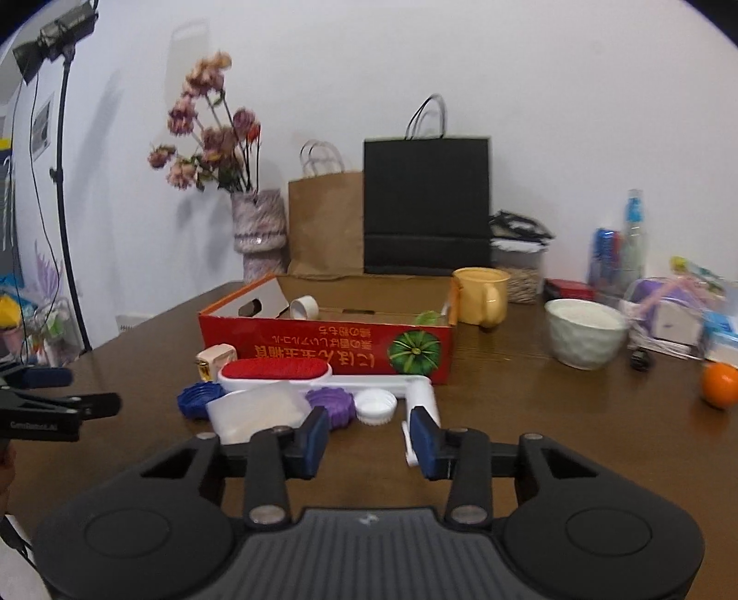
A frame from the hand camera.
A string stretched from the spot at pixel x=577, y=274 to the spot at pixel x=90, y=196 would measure 182.7 cm.
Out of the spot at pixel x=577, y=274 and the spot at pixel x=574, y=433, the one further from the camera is the spot at pixel x=577, y=274.
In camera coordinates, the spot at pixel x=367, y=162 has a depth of 63.7 cm.
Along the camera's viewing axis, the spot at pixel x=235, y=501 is 22.8 cm out.
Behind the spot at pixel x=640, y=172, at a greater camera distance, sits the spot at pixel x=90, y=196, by 51.7 cm.
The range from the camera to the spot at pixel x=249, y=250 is 77.0 cm.
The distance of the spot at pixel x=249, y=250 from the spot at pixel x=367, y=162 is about 34.8 cm.
